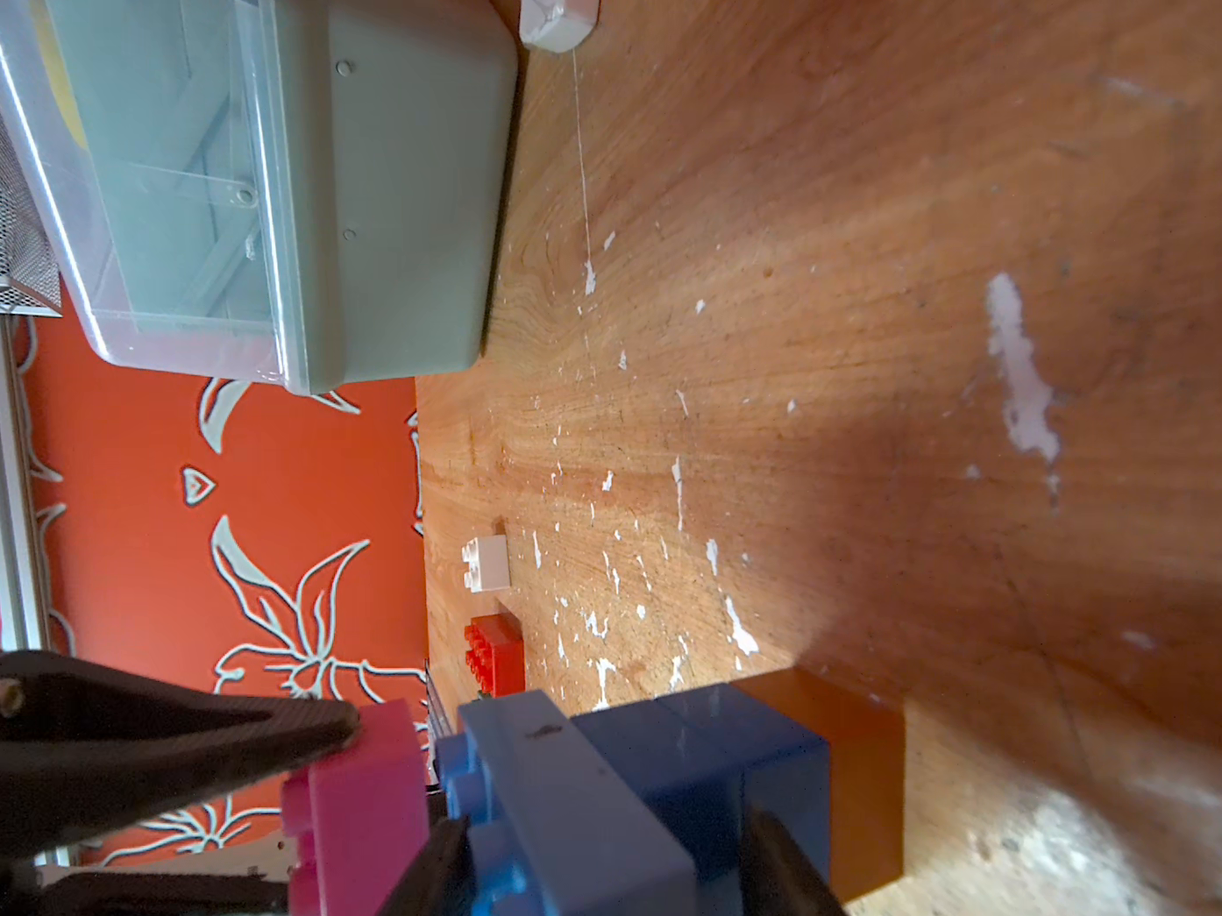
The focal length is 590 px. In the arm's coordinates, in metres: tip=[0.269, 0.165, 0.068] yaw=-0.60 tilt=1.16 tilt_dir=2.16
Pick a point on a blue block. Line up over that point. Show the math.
Blue block: pixel (732, 764)
Spot straight below the gripper: (807, 787)
Offset right in the image ≈ 0.003 m
Offset up in the image ≈ 0.010 m
Image right, in the arm's axes = (cos(yaw), sin(yaw)) = (cos(-0.60), sin(-0.60)) = (0.825, -0.565)
Image up, in the arm's axes = (-sin(yaw), cos(yaw)) = (0.565, 0.825)
Move = offset right * image right + offset up * image up = 0.003 * (0.825, -0.565) + 0.010 * (0.565, 0.825) = (0.008, 0.007) m
Target = tip + move = (0.269, 0.165) + (0.008, 0.007) = (0.277, 0.172) m
Length of the move = sqrt(0.008^2 + 0.007^2) = 0.011 m
Lined up already (within 0.02 m)? 0.011 < 0.02, so yes
